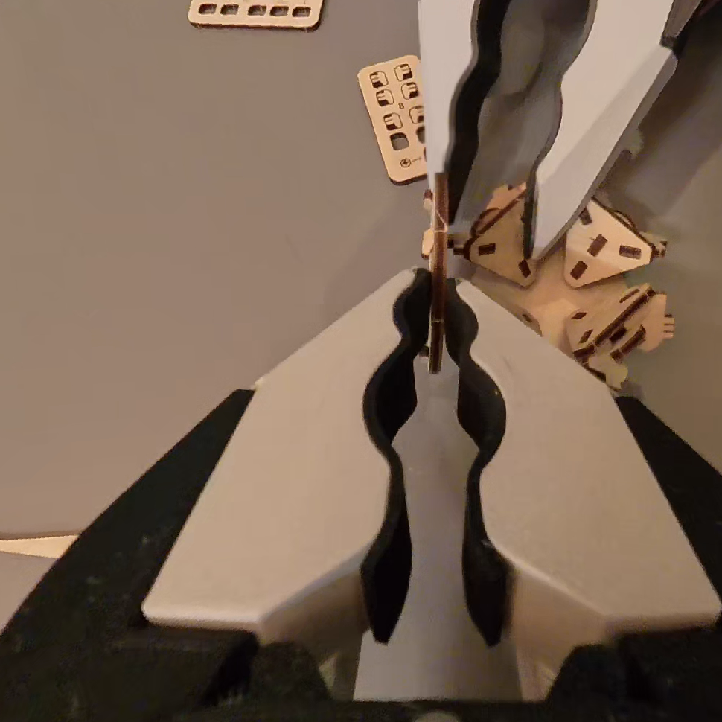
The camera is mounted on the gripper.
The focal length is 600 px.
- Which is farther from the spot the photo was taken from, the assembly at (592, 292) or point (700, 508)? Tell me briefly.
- The assembly at (592, 292) is further.
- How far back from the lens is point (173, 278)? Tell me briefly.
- Depth: 219 mm.
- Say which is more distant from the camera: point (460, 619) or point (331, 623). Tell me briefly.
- I think point (460, 619).
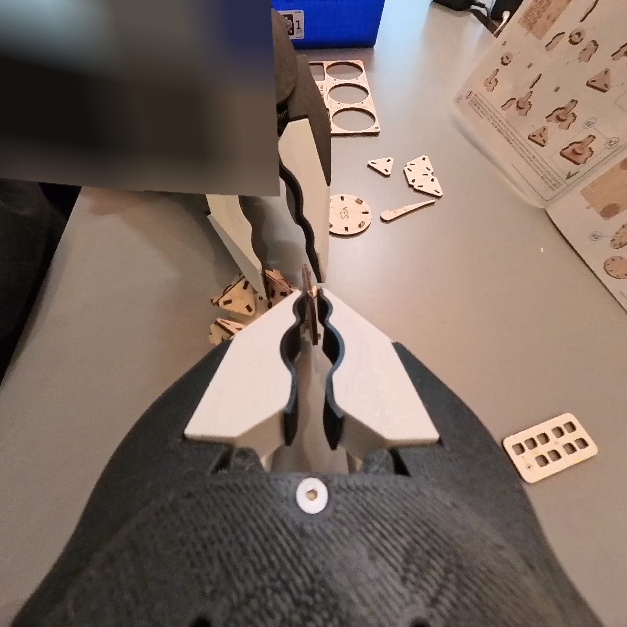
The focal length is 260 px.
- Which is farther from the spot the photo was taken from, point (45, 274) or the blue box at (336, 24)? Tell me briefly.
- The blue box at (336, 24) is further.
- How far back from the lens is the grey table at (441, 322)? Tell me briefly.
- Depth: 205 mm.
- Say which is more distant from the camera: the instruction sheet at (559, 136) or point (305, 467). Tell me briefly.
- I think the instruction sheet at (559, 136).
